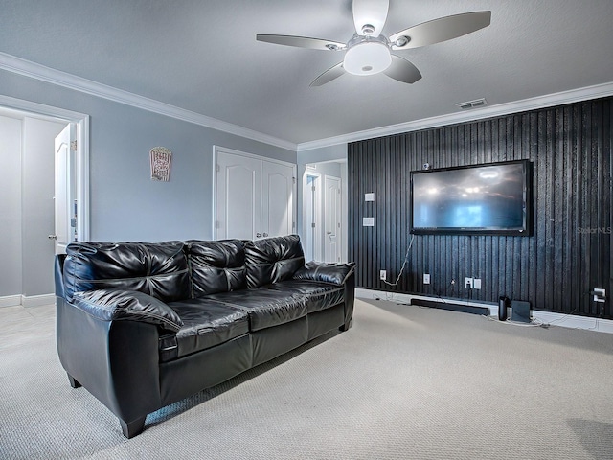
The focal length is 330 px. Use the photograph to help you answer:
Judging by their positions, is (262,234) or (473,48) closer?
(473,48)

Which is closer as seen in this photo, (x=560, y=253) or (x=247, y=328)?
(x=247, y=328)

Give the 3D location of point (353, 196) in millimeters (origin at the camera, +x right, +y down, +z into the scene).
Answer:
(757, -527, 5199)

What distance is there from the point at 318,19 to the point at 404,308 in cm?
343

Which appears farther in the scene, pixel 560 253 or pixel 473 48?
pixel 560 253

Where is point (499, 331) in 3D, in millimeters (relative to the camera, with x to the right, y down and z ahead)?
(1998, 1046, 3373)

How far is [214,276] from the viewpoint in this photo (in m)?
2.81

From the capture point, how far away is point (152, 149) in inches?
154

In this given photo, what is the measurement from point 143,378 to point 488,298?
153 inches

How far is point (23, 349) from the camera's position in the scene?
9.11 feet

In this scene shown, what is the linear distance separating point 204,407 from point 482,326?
9.78ft

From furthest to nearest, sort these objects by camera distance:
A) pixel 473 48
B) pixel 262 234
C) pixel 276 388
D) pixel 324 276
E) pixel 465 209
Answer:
pixel 262 234 → pixel 465 209 → pixel 324 276 → pixel 473 48 → pixel 276 388

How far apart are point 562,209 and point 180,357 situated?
159 inches

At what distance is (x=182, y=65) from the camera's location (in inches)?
117

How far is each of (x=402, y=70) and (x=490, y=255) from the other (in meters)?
2.62

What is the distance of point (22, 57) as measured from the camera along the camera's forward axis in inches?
111

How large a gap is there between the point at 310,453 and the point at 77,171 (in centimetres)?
347

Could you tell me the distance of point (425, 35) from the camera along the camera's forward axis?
2.08 m

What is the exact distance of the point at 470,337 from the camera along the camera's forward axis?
3.14 m

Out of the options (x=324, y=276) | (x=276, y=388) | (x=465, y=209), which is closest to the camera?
(x=276, y=388)

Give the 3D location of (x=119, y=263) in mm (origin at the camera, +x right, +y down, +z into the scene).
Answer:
(-1300, 229, 2262)

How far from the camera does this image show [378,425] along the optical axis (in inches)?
67.7

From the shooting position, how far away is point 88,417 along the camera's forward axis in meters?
1.79
